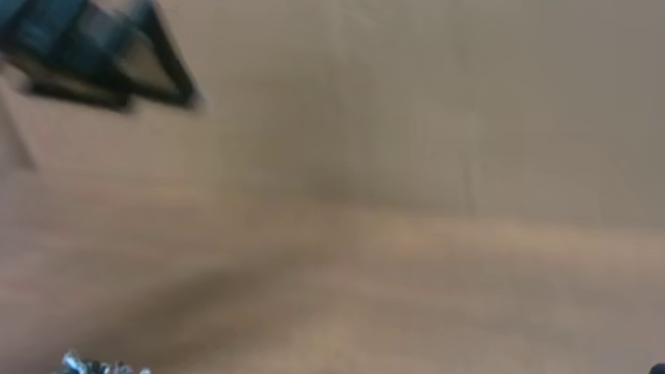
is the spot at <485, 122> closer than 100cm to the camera yes
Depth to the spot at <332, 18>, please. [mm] 571mm.
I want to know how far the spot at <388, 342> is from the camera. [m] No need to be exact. The spot at <388, 342> sits about 0.44m away.
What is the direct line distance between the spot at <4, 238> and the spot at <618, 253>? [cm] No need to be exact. My estimate is 79cm.
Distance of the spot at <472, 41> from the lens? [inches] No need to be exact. 20in or so.
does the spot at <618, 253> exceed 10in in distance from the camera yes
